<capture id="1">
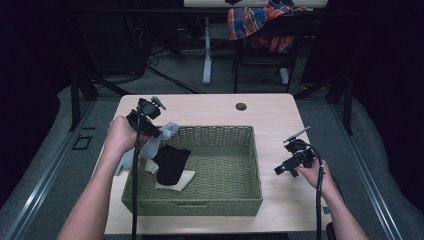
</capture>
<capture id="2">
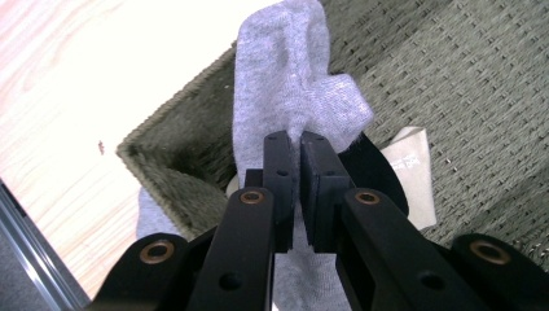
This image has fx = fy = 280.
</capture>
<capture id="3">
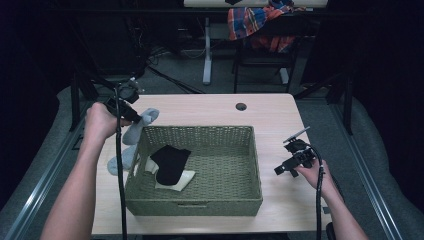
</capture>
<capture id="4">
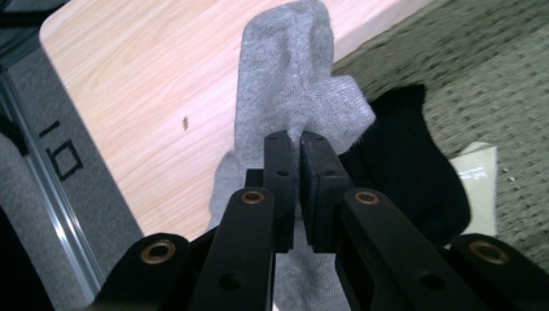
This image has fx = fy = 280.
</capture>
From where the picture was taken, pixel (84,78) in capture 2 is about 29.8 centimeters away.
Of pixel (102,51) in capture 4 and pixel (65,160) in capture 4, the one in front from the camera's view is pixel (102,51) in capture 4.
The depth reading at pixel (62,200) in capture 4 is 105.4 centimeters.
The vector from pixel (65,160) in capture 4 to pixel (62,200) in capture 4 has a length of 15.2 centimeters.
